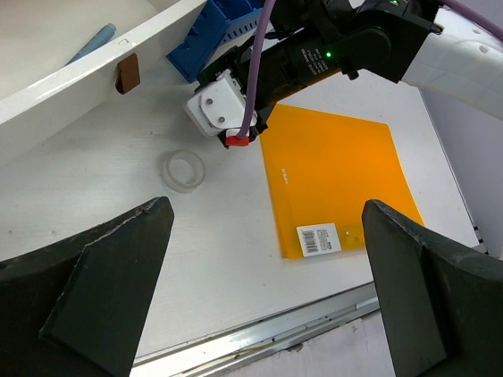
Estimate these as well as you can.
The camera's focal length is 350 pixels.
To come at the orange folder from its side facing the gripper, should you approach it from its right or left, in the camera's view?
Answer:
left
If horizontal pixel positions are counted from the image's left edge, is the orange folder's value smaller or larger than the gripper's?
Answer:
larger
